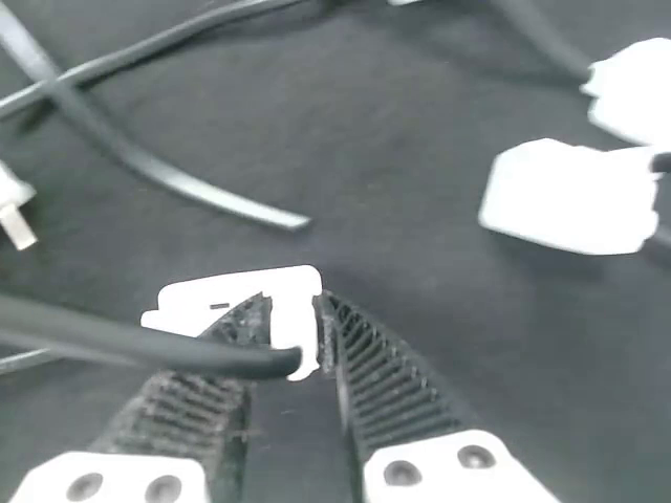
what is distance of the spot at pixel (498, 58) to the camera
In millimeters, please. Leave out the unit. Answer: 181
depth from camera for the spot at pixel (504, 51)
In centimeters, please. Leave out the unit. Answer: 18.1
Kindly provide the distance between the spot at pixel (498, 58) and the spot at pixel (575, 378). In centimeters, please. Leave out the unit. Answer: 12.5
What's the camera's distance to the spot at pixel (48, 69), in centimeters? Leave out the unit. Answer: 15.5
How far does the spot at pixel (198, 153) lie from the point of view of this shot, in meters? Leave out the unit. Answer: 0.164
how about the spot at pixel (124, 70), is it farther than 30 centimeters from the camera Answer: No.
